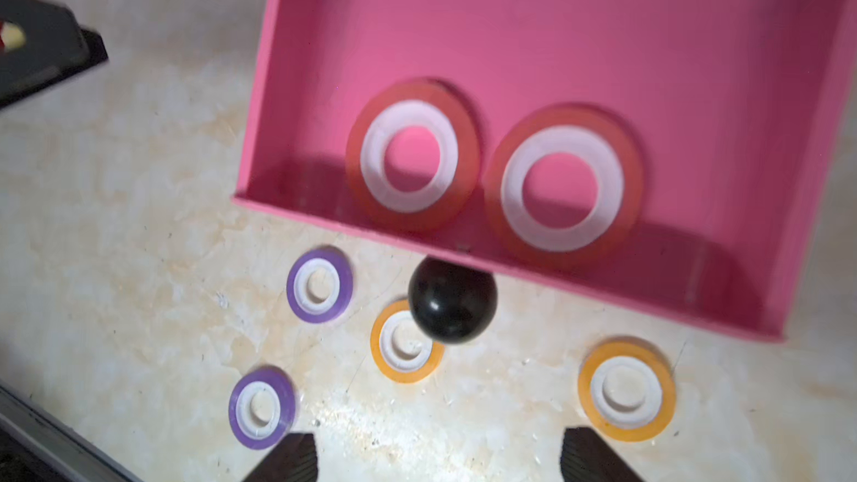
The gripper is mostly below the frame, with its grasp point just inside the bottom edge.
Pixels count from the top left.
Could you estimate how far the purple roll near (315, 311) is from the fingertips of the gripper (centimeters)? Answer in a sentence.

The gap from the gripper tips to the purple roll near (315, 311) is around 22.0 centimetres.

Need to align with the glossy black knob: what's my horizontal and vertical correction (centimeters)? Answer in a sentence.

Pointing the fingers straight at the glossy black knob calls for a shift of 0.5 centimetres right and 2.2 centimetres up.

Estimate the straight-line distance from the gripper tips to the orange tape roll near (417, 102). Use centimeters. Answer in a sentence.

Measured at the fingertips, my distance to the orange tape roll near (417, 102) is 11.8 centimetres.

